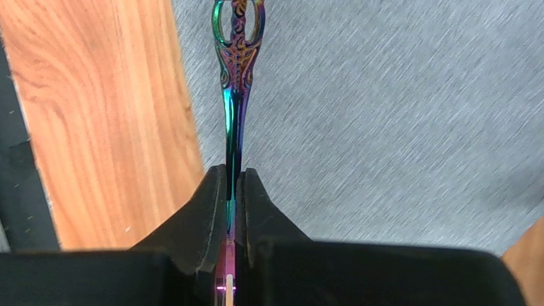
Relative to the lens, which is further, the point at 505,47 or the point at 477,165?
the point at 477,165

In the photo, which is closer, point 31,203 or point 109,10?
point 109,10

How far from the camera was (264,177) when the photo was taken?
22.5cm

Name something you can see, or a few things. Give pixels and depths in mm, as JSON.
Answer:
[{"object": "fork", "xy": [238, 26], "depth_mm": 118}, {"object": "napkin", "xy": [419, 64], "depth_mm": 215}]

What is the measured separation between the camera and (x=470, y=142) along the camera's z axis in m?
0.241

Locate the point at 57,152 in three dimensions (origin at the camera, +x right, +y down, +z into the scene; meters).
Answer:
(-0.109, 0.000, 0.197)

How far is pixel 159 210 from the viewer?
0.222m

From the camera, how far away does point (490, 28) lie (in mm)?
214

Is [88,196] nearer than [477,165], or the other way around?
[88,196]

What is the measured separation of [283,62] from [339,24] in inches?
1.27

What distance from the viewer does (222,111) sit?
204 mm

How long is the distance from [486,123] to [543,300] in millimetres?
160

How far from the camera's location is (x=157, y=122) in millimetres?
201

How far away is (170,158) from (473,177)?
17.6cm

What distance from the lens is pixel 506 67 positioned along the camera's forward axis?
226 millimetres

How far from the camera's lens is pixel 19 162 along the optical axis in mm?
212

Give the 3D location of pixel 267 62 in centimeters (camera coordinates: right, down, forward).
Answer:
(-0.2, -4.4, 19.8)

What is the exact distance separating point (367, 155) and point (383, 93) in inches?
1.40
